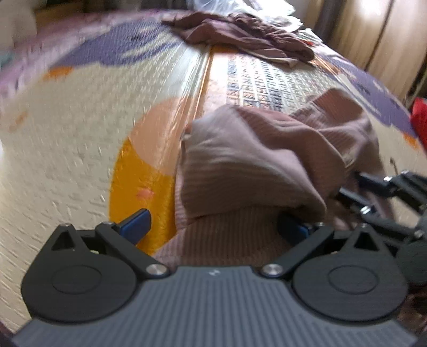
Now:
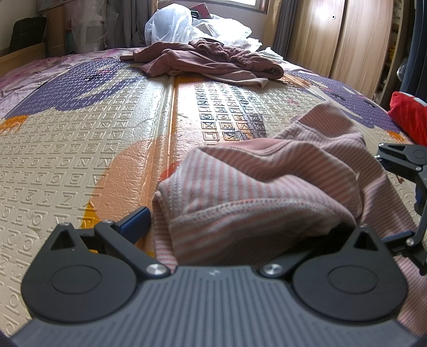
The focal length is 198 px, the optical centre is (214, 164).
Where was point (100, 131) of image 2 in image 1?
[141, 86]
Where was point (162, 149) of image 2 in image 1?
[191, 106]
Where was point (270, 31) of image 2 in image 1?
[313, 13]
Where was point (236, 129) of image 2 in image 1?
[256, 99]
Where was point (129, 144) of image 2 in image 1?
[164, 98]
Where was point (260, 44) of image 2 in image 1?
[301, 24]
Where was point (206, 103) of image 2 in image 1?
[235, 73]
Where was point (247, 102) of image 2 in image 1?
[272, 78]
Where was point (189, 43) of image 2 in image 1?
[229, 15]
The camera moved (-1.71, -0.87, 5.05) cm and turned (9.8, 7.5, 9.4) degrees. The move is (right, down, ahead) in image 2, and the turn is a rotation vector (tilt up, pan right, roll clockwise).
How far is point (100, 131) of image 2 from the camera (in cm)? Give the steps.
Same point in image 1: (141, 86)
Lens distortion: too large to triangulate
Depth ≈ 22.1 cm
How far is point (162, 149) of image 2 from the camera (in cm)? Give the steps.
Same point in image 1: (191, 106)
Lens distortion: small
Without the rotation = (191, 106) rotated by (-9.8, -7.5, -9.4) degrees = (159, 147)
Parallax in x = 159 − 162 = -3 px, too small to triangulate
Depth ≈ 21.0 cm
